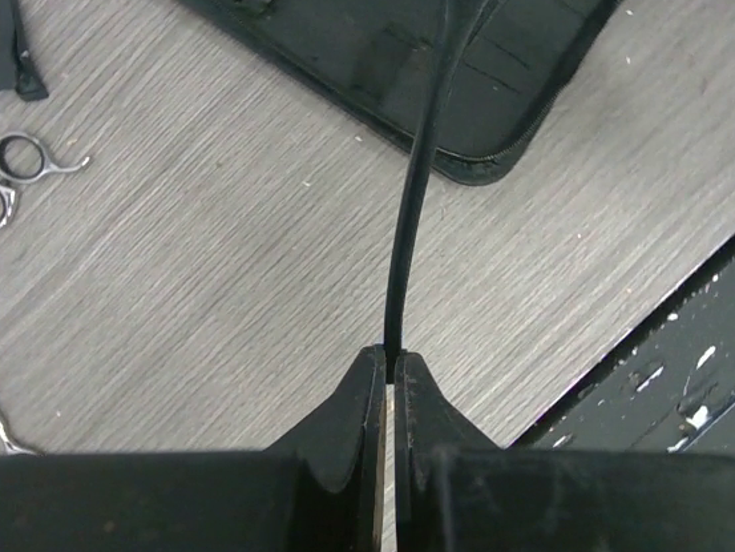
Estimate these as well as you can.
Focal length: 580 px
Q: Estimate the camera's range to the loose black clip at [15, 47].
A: ~0.276 m.
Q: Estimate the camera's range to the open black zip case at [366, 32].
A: ~0.279 m.
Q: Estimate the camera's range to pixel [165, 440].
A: ~0.304 m.
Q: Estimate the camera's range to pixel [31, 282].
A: ~0.297 m.
